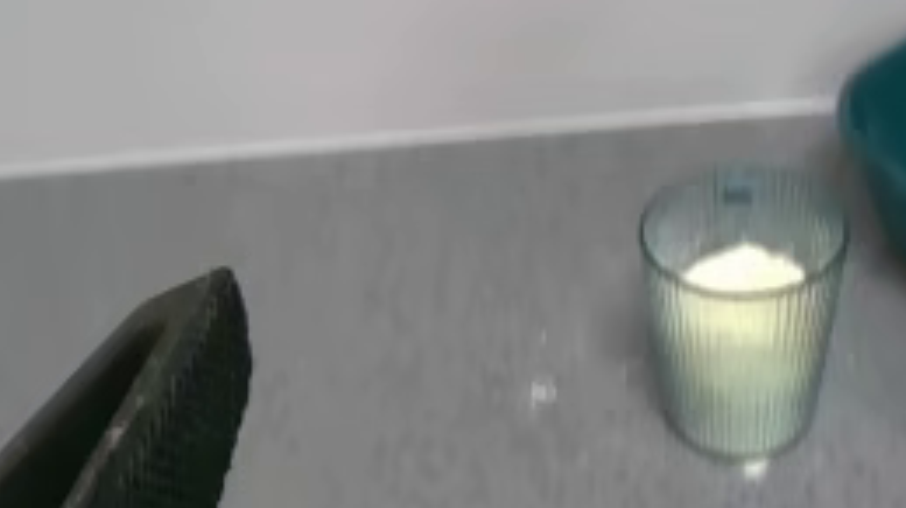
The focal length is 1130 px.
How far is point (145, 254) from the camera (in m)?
0.661
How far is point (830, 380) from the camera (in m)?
0.541
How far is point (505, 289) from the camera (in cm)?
61.1
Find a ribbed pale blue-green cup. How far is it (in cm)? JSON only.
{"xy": [739, 345], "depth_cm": 45.8}
